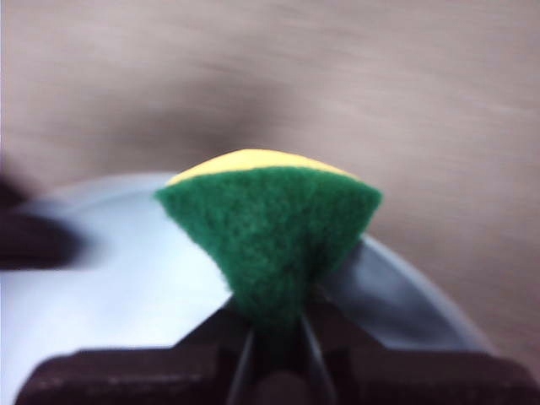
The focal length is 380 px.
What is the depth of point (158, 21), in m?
0.349
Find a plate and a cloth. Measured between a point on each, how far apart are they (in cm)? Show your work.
Plate: at (110, 261), depth: about 21.0 cm
Cloth: at (270, 229), depth: about 9.0 cm
Difference in the image plane: about 9.4 cm
Depth difference = 21.0 - 9.0 = 12.0 cm
Straight-line distance = sqrt(difference in the image plane^2 + depth difference^2) = sqrt(9.4^2 + 12.0^2) = 15.2 cm
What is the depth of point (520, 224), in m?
0.245
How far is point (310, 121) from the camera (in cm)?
29.0
